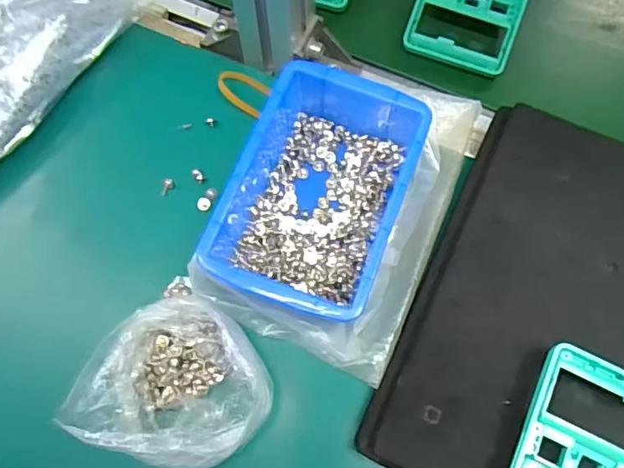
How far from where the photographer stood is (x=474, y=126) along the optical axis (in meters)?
0.370

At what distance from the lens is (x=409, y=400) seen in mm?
288

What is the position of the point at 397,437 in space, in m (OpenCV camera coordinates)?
(0.047, 0.111, 0.283)

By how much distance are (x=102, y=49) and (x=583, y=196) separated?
34.7 centimetres

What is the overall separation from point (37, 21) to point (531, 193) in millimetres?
345

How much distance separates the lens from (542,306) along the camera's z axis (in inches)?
12.05

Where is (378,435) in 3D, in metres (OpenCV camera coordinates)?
(0.037, 0.111, 0.285)

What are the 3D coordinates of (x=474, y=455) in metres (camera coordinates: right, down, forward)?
(0.088, 0.120, 0.278)

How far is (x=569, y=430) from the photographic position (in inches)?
10.41

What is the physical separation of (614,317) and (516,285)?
0.203 ft

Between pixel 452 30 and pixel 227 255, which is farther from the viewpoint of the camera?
pixel 452 30

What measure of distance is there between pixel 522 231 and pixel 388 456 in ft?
0.518

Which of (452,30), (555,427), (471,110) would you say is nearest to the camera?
(555,427)

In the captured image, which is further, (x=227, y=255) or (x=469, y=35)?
(x=469, y=35)

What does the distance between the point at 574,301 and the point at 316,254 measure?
0.527ft

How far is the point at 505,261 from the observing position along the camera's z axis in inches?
12.34

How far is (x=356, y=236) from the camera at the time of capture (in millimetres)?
339

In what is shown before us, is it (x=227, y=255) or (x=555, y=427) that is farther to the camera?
(x=227, y=255)

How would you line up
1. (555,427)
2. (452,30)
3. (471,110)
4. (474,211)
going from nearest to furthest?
(555,427)
(474,211)
(471,110)
(452,30)

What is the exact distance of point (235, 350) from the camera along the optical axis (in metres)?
0.280

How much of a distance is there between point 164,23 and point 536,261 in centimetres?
32.4

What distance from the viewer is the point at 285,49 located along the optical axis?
35.3 centimetres

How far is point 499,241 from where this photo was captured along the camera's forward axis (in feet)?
1.042
